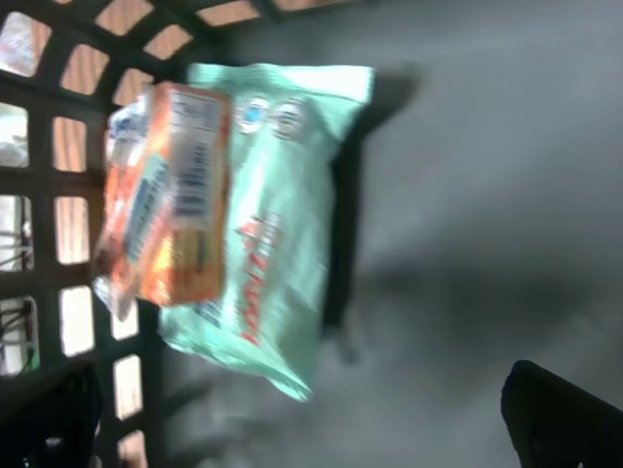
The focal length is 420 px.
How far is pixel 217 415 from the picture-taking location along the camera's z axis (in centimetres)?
19.8

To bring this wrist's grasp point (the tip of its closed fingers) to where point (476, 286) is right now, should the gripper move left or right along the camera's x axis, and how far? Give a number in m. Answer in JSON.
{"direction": "right", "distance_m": 0.065}

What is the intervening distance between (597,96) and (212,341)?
0.520 feet

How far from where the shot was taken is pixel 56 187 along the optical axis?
150 millimetres

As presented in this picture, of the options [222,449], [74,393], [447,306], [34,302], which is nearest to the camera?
[74,393]

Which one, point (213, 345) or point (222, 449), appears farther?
point (222, 449)

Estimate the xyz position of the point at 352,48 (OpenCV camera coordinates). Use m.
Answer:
(0.016, -0.073, 0.166)

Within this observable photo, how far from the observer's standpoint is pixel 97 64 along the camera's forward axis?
0.499 ft

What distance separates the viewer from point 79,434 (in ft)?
0.282

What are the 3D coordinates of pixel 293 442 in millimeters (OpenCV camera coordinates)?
(-8, 93, 187)

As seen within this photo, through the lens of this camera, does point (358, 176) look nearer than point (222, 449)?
Yes

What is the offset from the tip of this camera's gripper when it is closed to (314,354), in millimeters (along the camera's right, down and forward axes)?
(5, 11, 64)

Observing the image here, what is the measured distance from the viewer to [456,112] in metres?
0.159

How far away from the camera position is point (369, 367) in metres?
0.175

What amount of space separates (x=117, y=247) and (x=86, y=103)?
0.183 feet

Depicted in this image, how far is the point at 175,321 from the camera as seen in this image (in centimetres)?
16.3

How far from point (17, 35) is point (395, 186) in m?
0.137

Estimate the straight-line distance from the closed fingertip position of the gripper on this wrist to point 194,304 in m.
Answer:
0.071

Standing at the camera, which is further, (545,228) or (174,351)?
(174,351)

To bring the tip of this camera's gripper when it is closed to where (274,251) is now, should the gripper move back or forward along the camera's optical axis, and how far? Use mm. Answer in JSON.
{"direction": "forward", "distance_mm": 53}

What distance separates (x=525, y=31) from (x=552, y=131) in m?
0.037

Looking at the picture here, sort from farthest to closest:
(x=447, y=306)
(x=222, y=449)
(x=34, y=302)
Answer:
(x=222, y=449) → (x=447, y=306) → (x=34, y=302)

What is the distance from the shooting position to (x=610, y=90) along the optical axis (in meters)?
0.142

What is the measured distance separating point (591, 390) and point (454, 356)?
4.6cm

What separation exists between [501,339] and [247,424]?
11.8 centimetres

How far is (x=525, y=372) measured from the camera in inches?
3.48

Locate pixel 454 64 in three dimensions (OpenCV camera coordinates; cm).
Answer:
(5.3, -6.3, 15.7)
